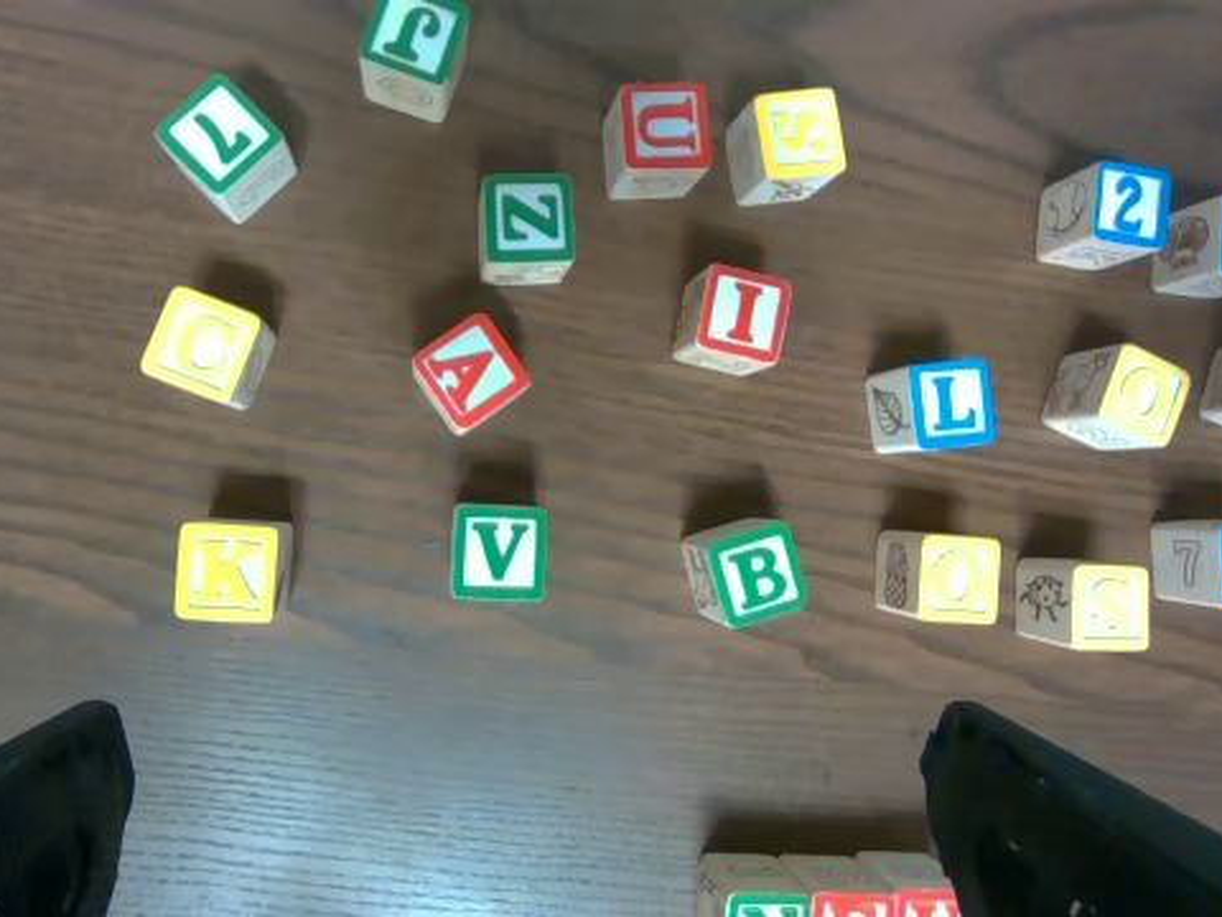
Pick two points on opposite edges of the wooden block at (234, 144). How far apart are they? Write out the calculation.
Actual span ≈ 3.1 cm
Edge pixels: (194, 184), (263, 116)
Span in the image = √((263 − 194)² + (184 − 116)²) = 97 px
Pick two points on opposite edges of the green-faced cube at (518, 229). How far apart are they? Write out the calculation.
Actual span ≈ 3.0 cm
Edge pixels: (482, 229), (574, 229)
Span in the image = 574 − 482 = 92 px
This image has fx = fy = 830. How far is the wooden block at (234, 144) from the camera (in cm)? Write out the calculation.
Depth = focal length × actual span / span in the image = 830 × 3.1 / 97 = 26.5 cm
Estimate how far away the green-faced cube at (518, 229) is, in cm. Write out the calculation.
Depth = focal length × actual span / span in the image = 830 × 3.0 / 92 = 27.1 cm
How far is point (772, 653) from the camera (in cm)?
30.9
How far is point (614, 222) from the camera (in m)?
0.31
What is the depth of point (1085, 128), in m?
0.33
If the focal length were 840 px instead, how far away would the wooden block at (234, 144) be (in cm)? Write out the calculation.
Depth = focal length × actual span / span in the image = 840 × 3.1 / 97 = 26.8 cm
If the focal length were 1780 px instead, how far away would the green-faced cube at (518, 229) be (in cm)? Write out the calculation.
Depth = focal length × actual span / span in the image = 1780 × 3.0 / 92 = 58.0 cm
